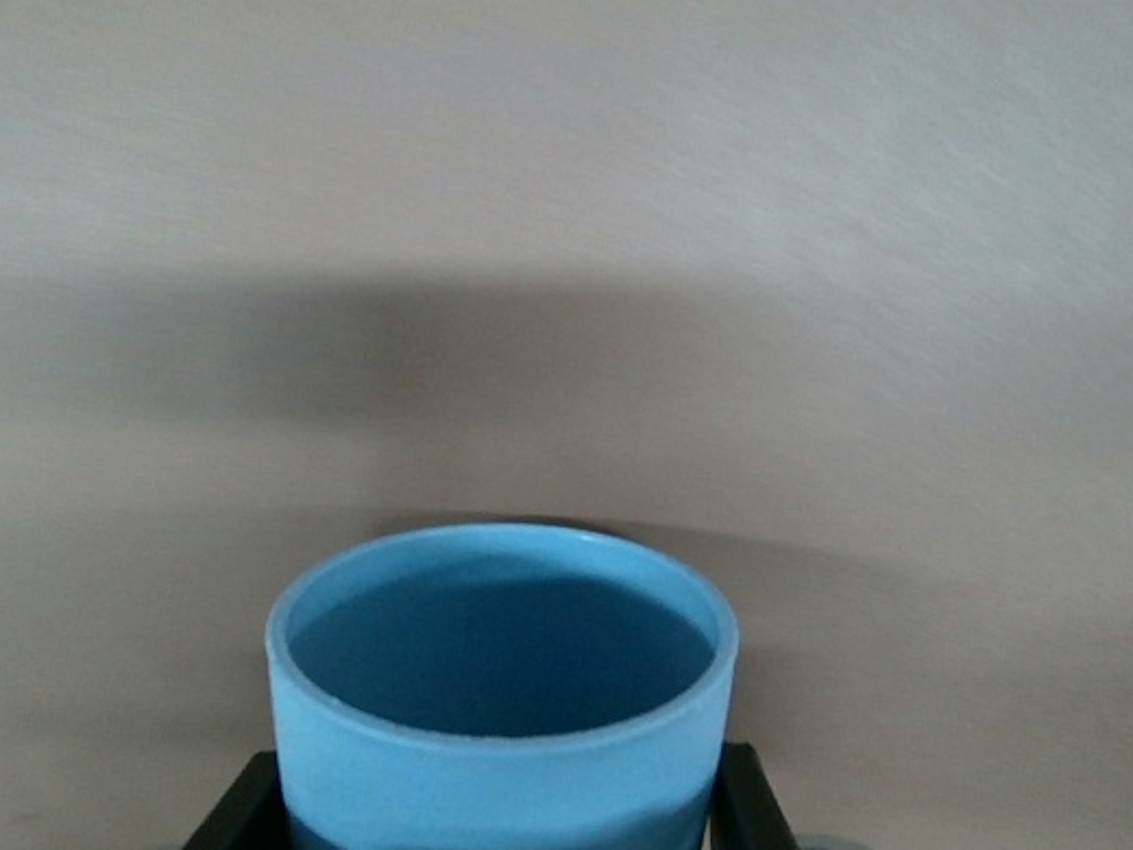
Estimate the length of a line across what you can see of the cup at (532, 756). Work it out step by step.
Physical size ≈ 6.7 cm
Endpoints: (279, 756), (717, 756)
Size in pixels = 717 - 279 = 438 px
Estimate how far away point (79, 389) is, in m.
0.195
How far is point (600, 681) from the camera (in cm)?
17.4
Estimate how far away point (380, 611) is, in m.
0.163
